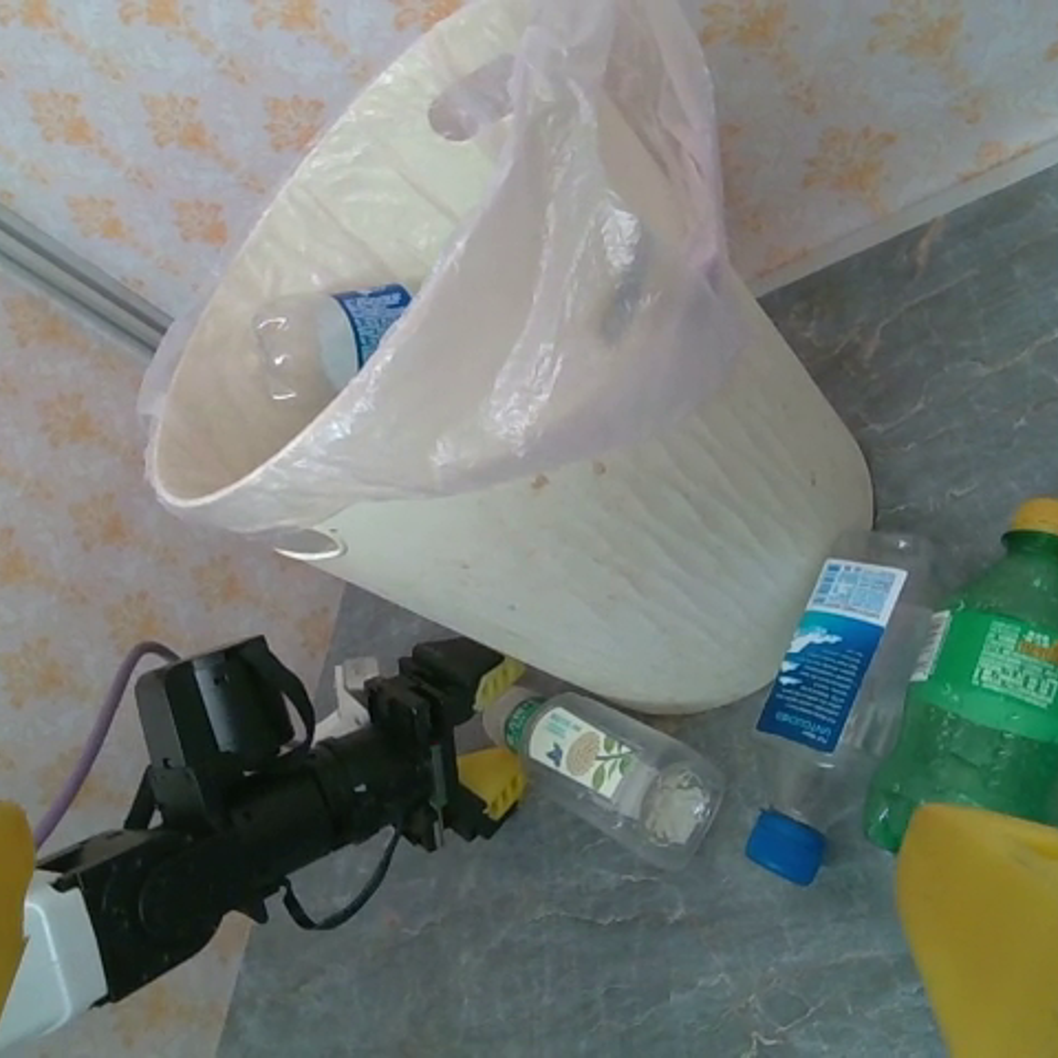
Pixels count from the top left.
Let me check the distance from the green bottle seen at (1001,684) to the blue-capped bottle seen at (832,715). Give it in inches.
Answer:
As the crow flies, the green bottle seen at (1001,684) to the blue-capped bottle seen at (832,715) is 2.7 in.
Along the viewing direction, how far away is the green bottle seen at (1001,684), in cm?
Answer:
The range from the camera to the green bottle seen at (1001,684) is 32.2 cm.
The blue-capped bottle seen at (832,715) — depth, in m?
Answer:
Looking through the camera, the blue-capped bottle seen at (832,715) is about 0.368 m away.
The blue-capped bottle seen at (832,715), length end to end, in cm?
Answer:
The longest visible dimension of the blue-capped bottle seen at (832,715) is 16.2 cm.
